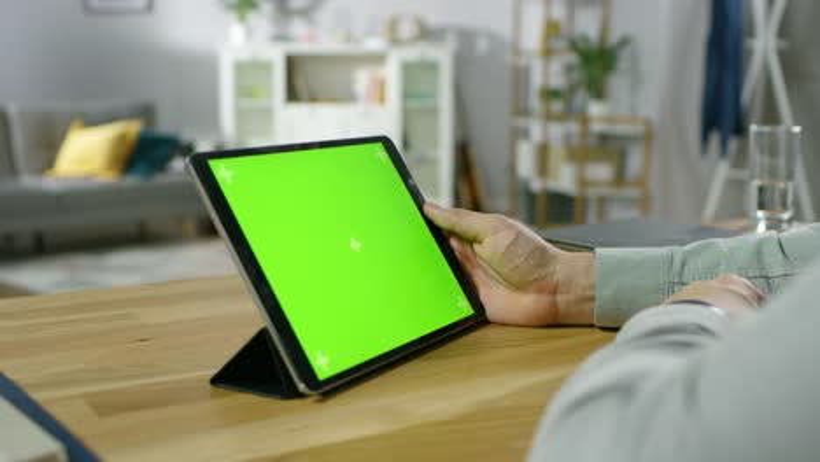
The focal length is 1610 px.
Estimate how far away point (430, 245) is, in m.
1.562
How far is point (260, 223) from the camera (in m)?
1.391
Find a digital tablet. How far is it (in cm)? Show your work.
Location: (339, 256)
Opposite edges: (223, 151), (433, 343)
Apparent span = √((433 − 223)² + (343 − 151)²) = 285 px
Physical span ≈ 25.5 cm
Depth = focal length × physical span ÷ apparent span = 1610 × 25.5 ÷ 285 = 144.1 cm
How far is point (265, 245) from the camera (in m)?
1.384
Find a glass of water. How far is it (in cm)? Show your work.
Location: (771, 175)
Opposite edges: (770, 230), (775, 126)
Apparent span = √((775 − 770)² + (230 − 126)²) = 104 px
Physical span ≈ 12.7 cm
Depth = focal length × physical span ÷ apparent span = 1610 × 12.7 ÷ 104 = 196.6 cm
